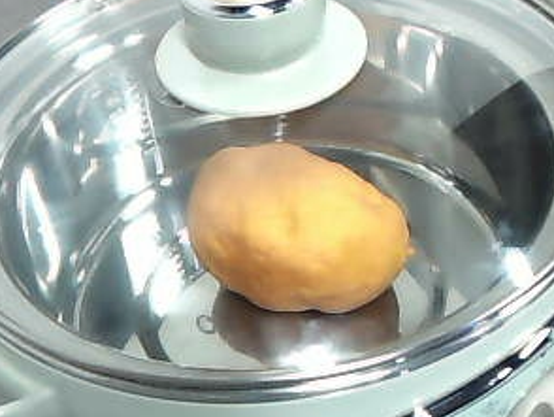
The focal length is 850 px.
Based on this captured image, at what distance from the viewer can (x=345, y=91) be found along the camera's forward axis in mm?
267

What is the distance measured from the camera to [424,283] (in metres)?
0.375

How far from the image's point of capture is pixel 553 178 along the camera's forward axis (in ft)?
0.907

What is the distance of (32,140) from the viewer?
0.344 metres

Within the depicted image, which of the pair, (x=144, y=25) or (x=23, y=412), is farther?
(x=144, y=25)

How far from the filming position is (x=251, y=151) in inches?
13.32

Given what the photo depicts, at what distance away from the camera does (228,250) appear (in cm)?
33.3

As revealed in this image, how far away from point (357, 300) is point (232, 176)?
0.230 feet

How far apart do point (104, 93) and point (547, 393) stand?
215 millimetres

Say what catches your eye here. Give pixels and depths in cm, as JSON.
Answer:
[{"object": "potato", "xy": [300, 227], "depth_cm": 31.9}]

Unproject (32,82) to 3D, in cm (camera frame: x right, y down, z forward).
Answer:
(-9.5, -4.9, 34.7)

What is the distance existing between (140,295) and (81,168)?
6.2cm

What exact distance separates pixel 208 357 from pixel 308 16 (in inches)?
6.53

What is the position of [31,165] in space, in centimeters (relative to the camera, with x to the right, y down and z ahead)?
(-9.5, -1.6, 34.1)

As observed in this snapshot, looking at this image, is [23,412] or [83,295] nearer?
[23,412]

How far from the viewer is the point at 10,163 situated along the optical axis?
1.088 feet

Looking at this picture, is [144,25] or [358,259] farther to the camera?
[144,25]

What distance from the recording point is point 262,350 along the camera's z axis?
1.195ft
